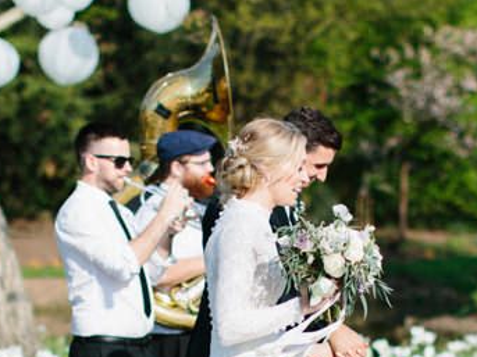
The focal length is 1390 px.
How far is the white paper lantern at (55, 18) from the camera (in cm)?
1111.7
